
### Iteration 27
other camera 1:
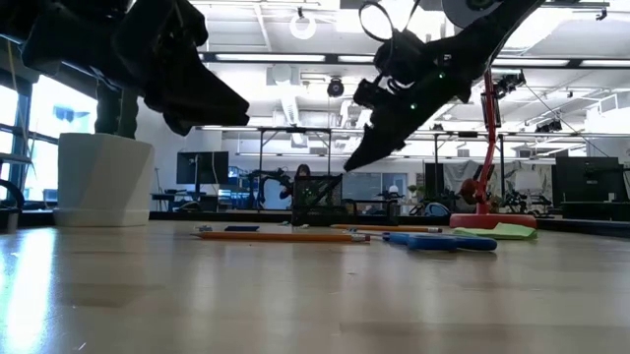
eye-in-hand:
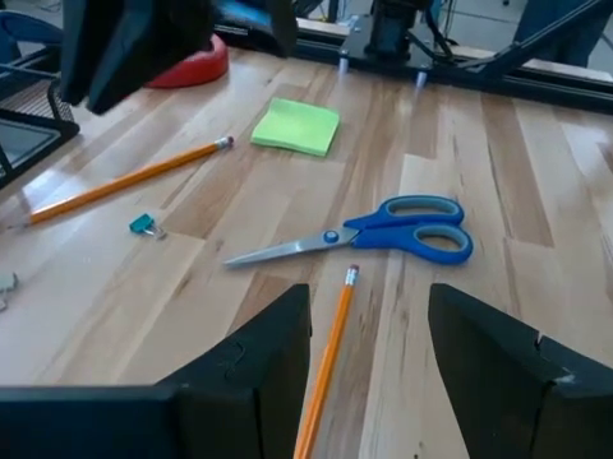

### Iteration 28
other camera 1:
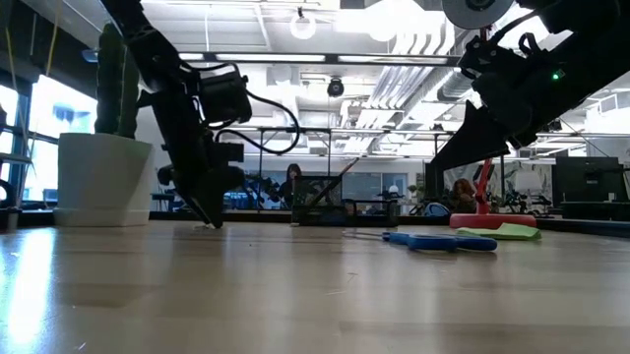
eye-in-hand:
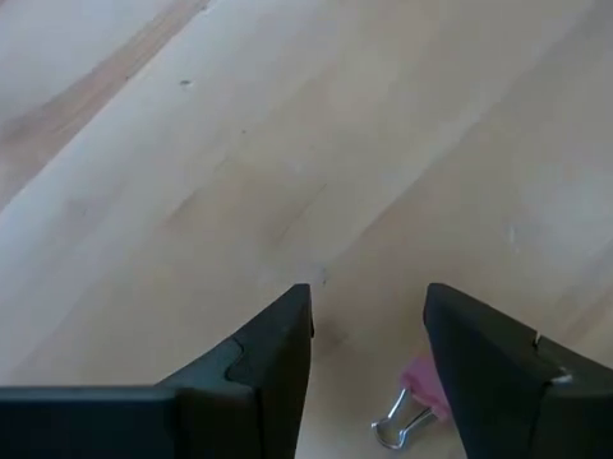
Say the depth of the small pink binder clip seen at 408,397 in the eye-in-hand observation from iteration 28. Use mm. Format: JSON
{"value_mm": 102}
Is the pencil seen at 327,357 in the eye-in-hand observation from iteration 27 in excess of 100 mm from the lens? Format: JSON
{"value": true}
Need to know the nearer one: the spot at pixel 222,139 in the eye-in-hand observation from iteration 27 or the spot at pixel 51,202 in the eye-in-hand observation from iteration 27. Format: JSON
{"value": "spot at pixel 51,202 in the eye-in-hand observation from iteration 27"}
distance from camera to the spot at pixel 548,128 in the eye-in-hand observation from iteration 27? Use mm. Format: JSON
{"value_mm": 481}
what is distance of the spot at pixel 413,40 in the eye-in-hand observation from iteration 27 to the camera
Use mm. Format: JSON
{"value_mm": 544}
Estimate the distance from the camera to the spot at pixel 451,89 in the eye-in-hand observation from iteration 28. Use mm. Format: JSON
{"value_mm": 107}
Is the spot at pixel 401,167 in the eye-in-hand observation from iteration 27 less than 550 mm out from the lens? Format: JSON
{"value": true}
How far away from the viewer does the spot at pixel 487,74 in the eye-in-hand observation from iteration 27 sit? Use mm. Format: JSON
{"value_mm": 534}
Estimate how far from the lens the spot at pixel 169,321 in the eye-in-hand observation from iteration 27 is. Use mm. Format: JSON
{"value_mm": 255}
